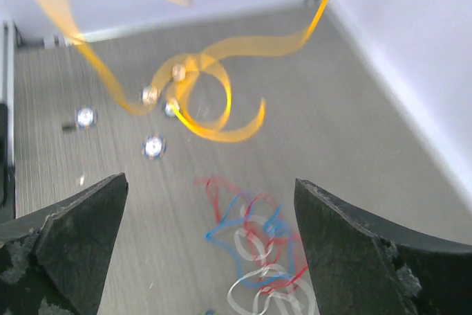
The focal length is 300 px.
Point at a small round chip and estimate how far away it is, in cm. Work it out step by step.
Position in the image: (155, 143)
Opposite edges: (142, 147), (165, 147)
Apparent size = 165 - 142 = 23 px
Actual size ≈ 3.9 cm
Distance from the camera = focal length · actual size / apparent size = 300 · 3.9 / 23 = 50.9 cm
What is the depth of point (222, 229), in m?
0.45
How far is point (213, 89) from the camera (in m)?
0.58
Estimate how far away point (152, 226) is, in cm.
45.0
